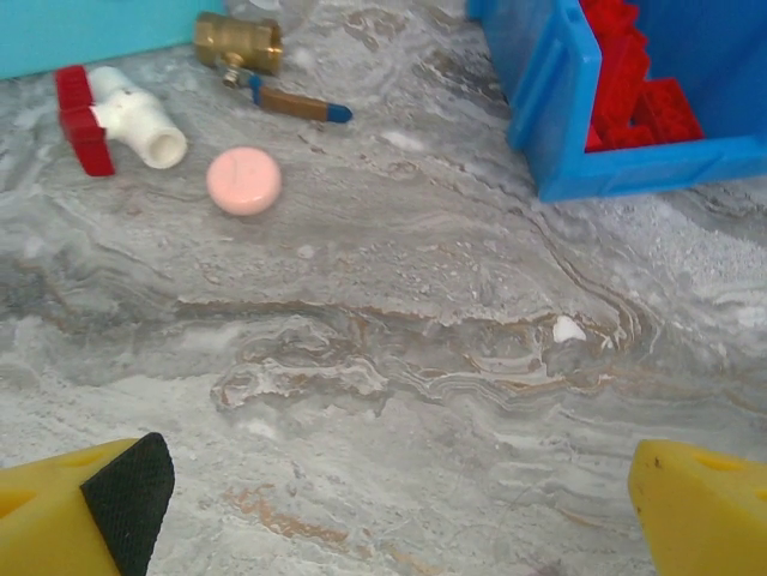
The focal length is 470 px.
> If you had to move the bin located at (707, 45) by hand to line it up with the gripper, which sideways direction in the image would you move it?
left
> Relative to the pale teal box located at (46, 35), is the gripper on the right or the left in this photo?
right
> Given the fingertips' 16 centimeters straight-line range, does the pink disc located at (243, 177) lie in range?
no
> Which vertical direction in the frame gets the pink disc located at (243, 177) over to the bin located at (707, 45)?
up
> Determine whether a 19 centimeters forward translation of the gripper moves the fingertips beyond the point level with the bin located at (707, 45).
no
